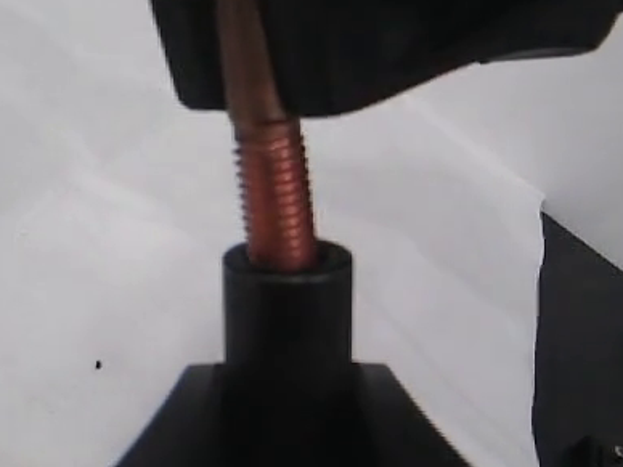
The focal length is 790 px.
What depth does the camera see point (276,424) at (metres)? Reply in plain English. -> From the lens, point (276,424) is about 0.11 m away.
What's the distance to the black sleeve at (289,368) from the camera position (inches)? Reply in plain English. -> The estimated depth of the black sleeve at (289,368) from the camera is 4 in.
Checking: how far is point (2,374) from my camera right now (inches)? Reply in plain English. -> Point (2,374) appears at a camera distance of 12 in.
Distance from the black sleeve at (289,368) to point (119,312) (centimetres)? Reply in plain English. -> The segment joining point (119,312) and the black sleeve at (289,368) has a length of 27 cm.
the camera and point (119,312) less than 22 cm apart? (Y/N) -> N.
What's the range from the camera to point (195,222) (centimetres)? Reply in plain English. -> The camera sees point (195,222) at a depth of 43 cm.
